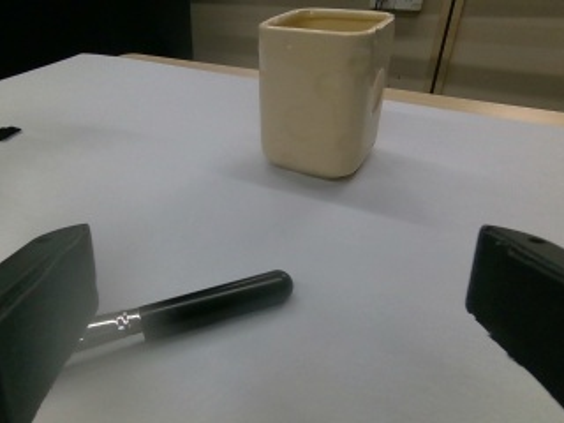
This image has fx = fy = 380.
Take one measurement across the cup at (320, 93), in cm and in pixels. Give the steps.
True size ≈ 8.9 cm
Endpoints: (259, 93), (381, 93)
Apparent size = 381 - 259 = 122 px
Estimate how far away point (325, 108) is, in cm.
26.1
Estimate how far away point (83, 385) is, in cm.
17.2
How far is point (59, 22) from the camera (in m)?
1.046
